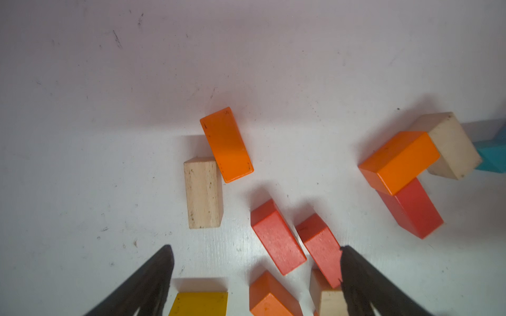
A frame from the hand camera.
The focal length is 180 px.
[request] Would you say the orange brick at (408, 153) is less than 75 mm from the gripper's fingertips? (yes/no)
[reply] no
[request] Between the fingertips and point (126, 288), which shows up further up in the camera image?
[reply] the fingertips
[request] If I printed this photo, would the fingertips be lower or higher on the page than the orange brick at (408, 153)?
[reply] lower
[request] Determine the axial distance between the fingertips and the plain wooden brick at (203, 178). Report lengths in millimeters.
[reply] 71 mm
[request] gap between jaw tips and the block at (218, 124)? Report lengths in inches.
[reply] 4.0 in
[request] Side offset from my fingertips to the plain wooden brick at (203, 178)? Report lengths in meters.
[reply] 0.046 m to the left
